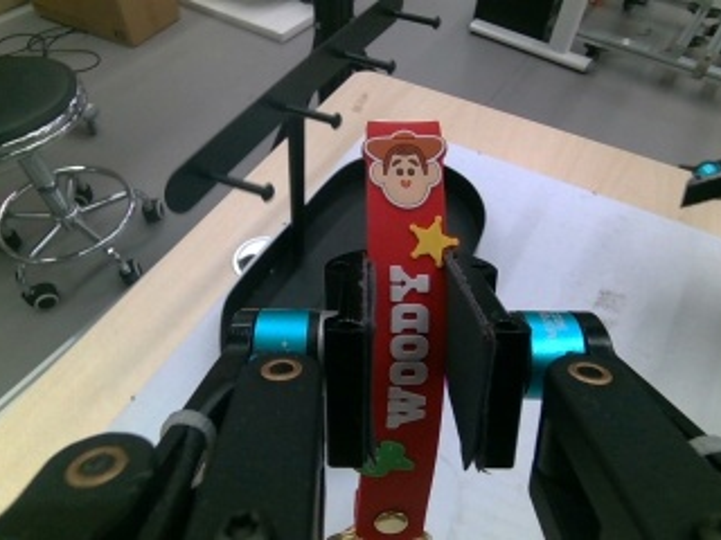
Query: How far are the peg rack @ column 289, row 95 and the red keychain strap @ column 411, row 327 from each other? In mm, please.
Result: 224mm
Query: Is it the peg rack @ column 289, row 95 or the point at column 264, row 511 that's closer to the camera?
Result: the point at column 264, row 511
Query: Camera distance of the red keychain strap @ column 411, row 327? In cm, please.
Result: 10.4cm
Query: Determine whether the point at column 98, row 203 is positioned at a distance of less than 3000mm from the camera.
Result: yes
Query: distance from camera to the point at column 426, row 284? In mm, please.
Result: 104mm
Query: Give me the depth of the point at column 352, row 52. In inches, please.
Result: 12.9in
